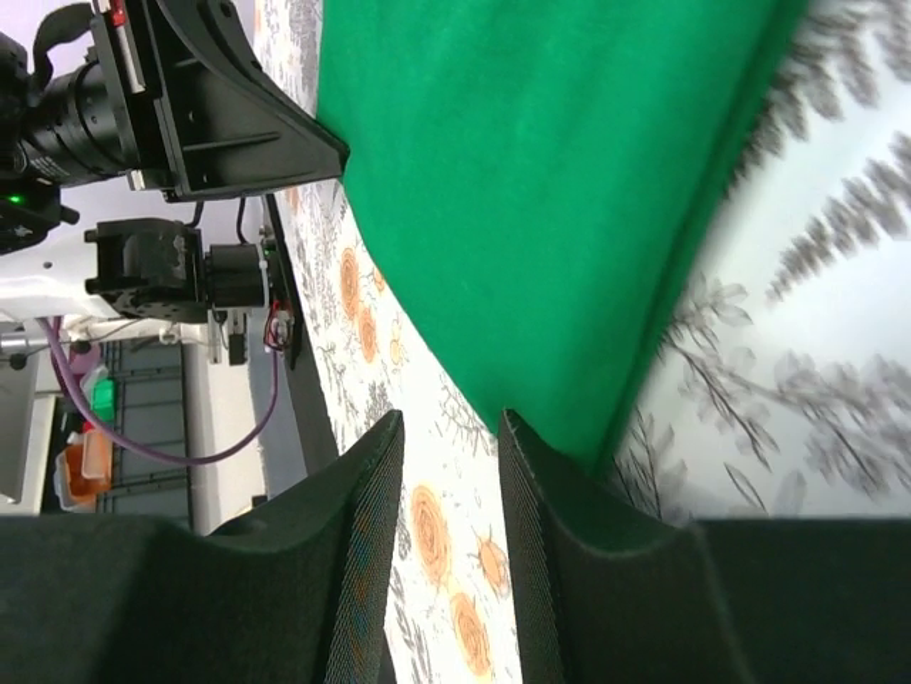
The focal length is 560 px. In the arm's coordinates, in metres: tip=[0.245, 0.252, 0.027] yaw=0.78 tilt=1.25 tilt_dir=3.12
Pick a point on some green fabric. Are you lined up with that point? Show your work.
Green fabric: pixel (545, 146)
Where the gripper would land if lowered straight down: (511, 413)
Offset right in the image ≈ 0.027 m
Offset up in the image ≈ 0.067 m
Image right, in the arm's axes = (cos(yaw), sin(yaw)) = (cos(0.78), sin(0.78)) = (0.711, 0.703)
Image up, in the arm's axes = (-sin(yaw), cos(yaw)) = (-0.703, 0.711)
Move = offset right · image right + offset up · image up = 0.027 · (0.711, 0.703) + 0.067 · (-0.703, 0.711) = (-0.028, 0.067) m
Goal = tip + move = (0.245, 0.252) + (-0.028, 0.067) = (0.217, 0.319) m
Length of the move = √((-0.028)² + 0.067²) = 0.073 m
Lined up (within 0.02 m)? 0.073 ≥ 0.02, so no
